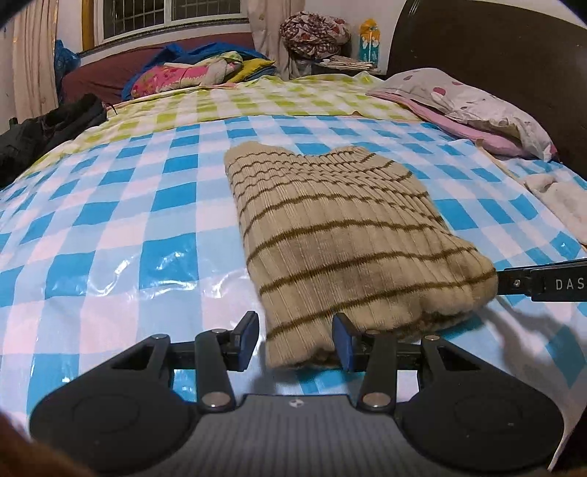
Can you tell how far the striped knit garment seen at (330, 235) is from the camera (centimeters)? Format: JSON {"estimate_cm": 17.5}
Let me check the distance from the striped knit garment seen at (330, 235) to the pillow seen at (473, 106). (Unit: centimeters) Format: JSON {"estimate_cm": 78.2}
Measure how far point (369, 309) and the blue-checked plastic sheet seen at (109, 235) are from each other. (Unit: centimeters) Format: JSON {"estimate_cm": 26.5}
closer to camera: the blue-checked plastic sheet seen at (109, 235) or the pillow seen at (473, 106)? Format: JSON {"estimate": "blue-checked plastic sheet"}
the depth at point (389, 48) (centimeters)? Format: JSON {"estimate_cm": 137.3}
Roughly how far is point (313, 333) from point (386, 391) in the actual scene (centimeters)? Format: JSON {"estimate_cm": 9.0}
